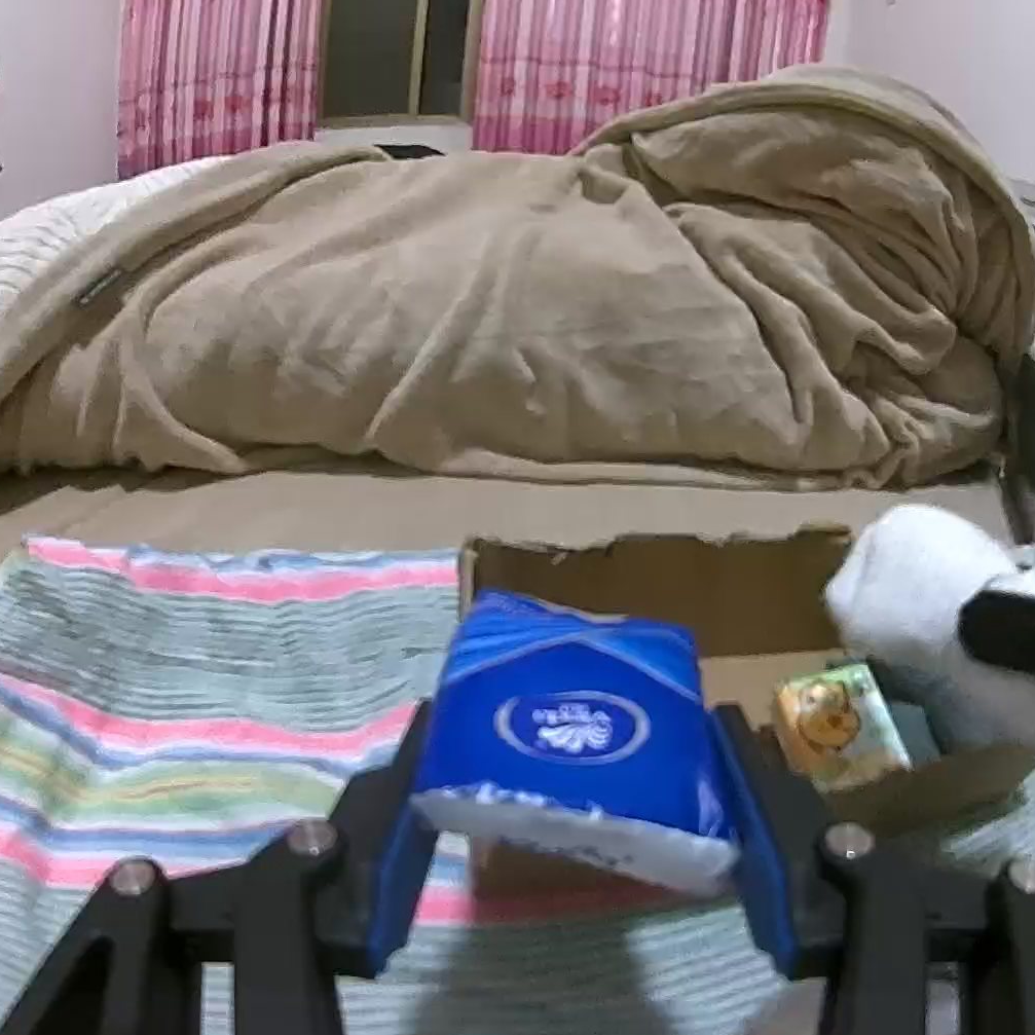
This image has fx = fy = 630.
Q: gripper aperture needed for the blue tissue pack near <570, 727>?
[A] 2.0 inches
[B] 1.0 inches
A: [A] 2.0 inches
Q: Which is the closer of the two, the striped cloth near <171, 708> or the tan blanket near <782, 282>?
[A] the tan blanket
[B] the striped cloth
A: [B] the striped cloth
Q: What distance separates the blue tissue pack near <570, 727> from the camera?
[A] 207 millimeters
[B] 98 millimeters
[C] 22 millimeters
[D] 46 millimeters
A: [B] 98 millimeters
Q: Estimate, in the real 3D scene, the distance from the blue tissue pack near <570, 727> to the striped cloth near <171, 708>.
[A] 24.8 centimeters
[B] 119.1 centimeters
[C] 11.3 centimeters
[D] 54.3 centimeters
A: [A] 24.8 centimeters
